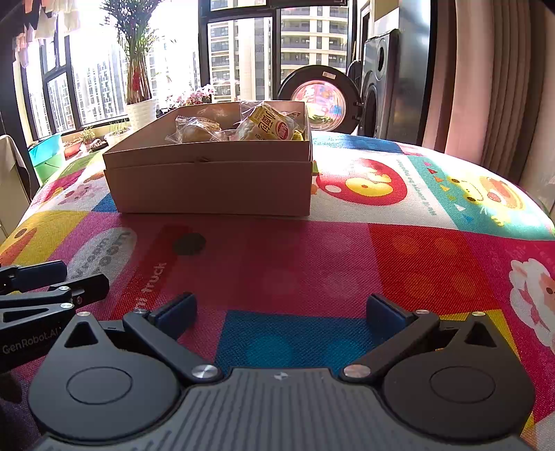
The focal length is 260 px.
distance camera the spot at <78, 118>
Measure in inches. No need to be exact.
94 inches
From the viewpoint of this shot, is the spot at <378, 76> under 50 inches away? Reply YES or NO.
YES
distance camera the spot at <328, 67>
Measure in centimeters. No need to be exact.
125 centimeters
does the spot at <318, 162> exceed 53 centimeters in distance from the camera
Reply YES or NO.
NO
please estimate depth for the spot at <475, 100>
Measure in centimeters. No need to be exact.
39 centimeters
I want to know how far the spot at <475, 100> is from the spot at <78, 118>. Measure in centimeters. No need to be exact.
389 centimeters
